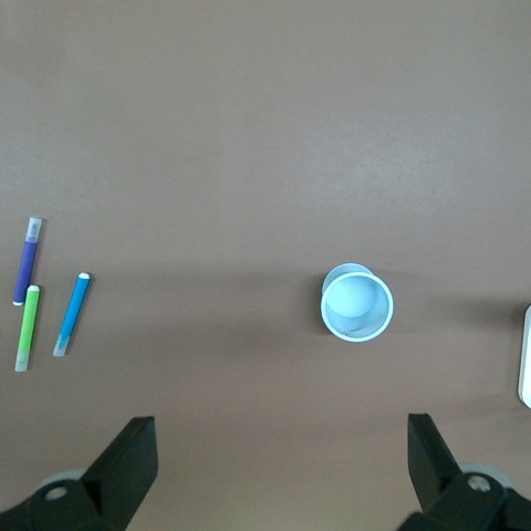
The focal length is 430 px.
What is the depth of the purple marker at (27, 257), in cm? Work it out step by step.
Actual span ≈ 12.9 cm
Opposite edges: (18, 304), (36, 218)
Span in pixels = √((36 − 18)² + (304 − 218)²) = 88 px
Distance from the camera = focal length × actual span ÷ span in pixels = 430 × 12.9 ÷ 88 = 63.0 cm
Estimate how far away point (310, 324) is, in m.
0.64
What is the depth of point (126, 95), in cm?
59.7
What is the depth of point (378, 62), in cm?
59.0
